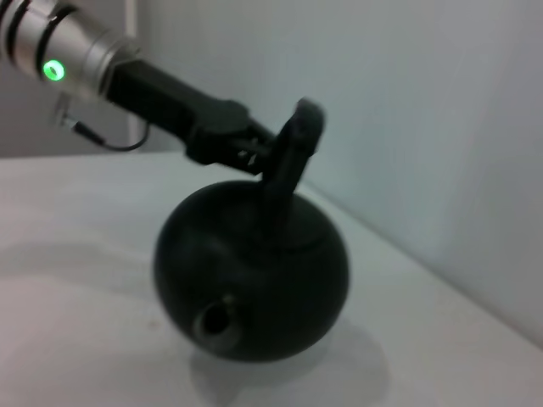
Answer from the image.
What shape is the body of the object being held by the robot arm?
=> Its body is rounded, almost like a ball.
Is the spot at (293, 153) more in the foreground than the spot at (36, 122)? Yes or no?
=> yes
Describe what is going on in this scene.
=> A robot arm with a black gripper is holding a dark, rounded pot-like object with a short spout over a white surface. A pale wall or panel runs along the right side, and a green light glows on the arm. The picture is somewhat blurry.
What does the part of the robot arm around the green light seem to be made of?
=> Silvery metal, or something finished like it.
